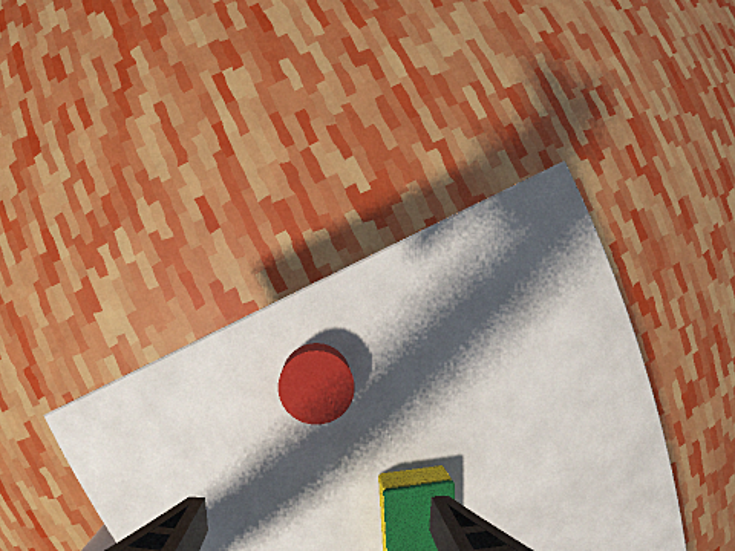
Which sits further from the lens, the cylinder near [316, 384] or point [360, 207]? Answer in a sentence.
Seen from the camera, of point [360, 207] and the cylinder near [316, 384] the further one is point [360, 207].
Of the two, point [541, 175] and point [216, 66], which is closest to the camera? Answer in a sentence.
Of point [216, 66] and point [541, 175], the one nearer the lens is point [541, 175].
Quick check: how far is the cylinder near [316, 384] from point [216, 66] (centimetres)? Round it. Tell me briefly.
distance from the cylinder near [316, 384] to point [216, 66] is roughly 91cm
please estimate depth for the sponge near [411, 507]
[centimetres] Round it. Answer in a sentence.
The camera sees the sponge near [411, 507] at a depth of 36cm.
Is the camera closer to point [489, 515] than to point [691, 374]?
Yes.
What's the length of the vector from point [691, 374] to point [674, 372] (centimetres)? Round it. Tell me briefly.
The Euclidean distance from point [691, 374] to point [674, 372] measures 7cm.
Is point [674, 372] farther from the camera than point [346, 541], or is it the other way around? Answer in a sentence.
Looking at point [674, 372] and point [346, 541], the one further back is point [674, 372].
